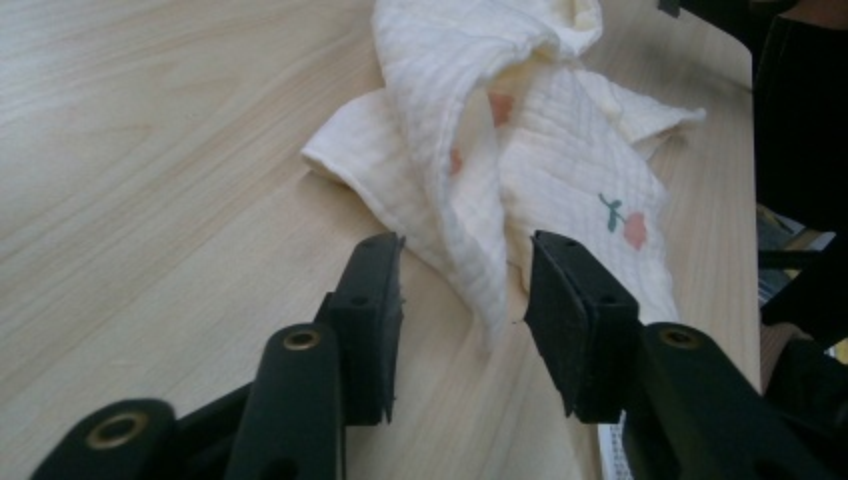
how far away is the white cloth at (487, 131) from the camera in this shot 145 mm.
